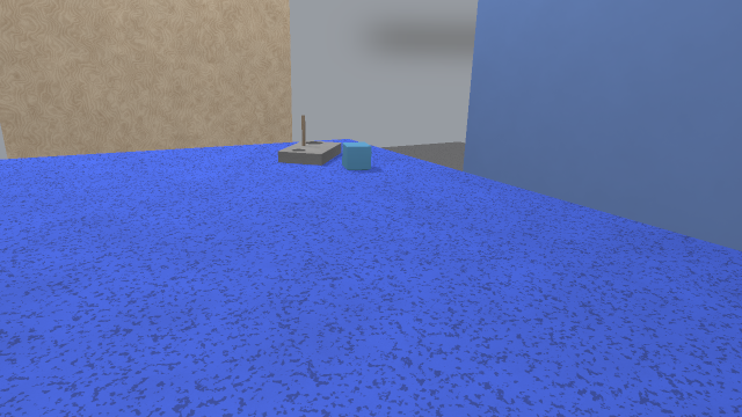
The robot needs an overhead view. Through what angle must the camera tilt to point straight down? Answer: about 73 degrees
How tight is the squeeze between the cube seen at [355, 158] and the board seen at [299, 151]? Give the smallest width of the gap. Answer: about 3.0cm
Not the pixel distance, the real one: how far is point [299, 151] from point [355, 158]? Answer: about 11.3cm
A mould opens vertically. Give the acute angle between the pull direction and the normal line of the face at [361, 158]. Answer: about 90 degrees
